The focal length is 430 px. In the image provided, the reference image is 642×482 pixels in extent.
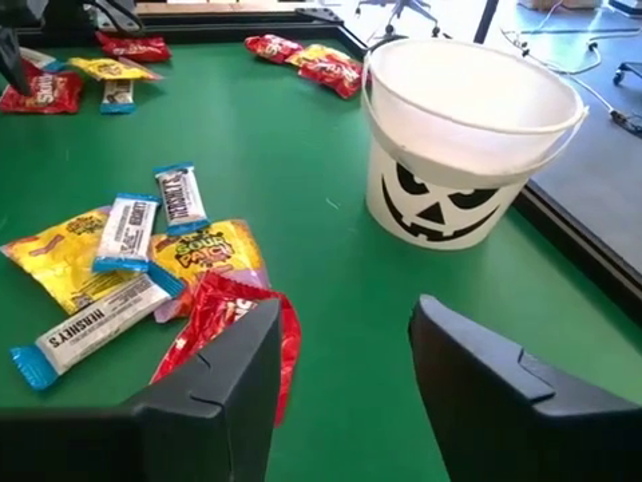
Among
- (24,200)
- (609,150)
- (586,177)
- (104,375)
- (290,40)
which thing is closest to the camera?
(104,375)

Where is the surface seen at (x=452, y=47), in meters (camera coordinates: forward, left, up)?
(0.343, -0.103, 0.152)

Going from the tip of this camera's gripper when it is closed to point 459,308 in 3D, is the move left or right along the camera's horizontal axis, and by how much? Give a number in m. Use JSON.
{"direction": "right", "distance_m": 0.087}

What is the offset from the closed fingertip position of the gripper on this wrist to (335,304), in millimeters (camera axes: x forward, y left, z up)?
(181, -1, -23)

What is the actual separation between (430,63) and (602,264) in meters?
0.203

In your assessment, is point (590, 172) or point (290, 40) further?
point (590, 172)

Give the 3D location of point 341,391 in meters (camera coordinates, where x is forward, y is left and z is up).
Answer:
(0.246, -0.012, -0.085)

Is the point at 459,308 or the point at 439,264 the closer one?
the point at 459,308

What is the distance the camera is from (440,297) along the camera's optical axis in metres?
0.306

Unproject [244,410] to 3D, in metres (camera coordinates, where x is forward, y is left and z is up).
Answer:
(0.066, 0.012, -0.026)

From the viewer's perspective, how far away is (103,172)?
363 millimetres

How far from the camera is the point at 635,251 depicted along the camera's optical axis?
172.0 centimetres

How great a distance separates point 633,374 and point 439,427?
26.4 centimetres

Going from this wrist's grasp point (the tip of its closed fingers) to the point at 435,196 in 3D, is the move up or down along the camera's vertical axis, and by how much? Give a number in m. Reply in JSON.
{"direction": "up", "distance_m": 0.050}

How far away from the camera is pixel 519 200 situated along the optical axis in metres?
0.390

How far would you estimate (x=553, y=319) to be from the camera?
30.4 centimetres

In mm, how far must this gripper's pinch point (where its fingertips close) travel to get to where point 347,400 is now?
151

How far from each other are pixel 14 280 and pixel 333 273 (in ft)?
0.685

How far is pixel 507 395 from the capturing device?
6.3 cm

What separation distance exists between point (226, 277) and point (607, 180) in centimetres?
232.2

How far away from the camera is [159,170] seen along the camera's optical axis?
0.371 meters

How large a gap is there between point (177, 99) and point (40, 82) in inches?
5.28

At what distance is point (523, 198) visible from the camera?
1.269ft

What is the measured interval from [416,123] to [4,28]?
1.166 feet

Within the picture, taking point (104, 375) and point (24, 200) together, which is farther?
point (24, 200)

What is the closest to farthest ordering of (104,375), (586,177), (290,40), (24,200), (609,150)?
1. (104,375)
2. (24,200)
3. (290,40)
4. (586,177)
5. (609,150)

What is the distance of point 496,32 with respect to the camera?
3.401m
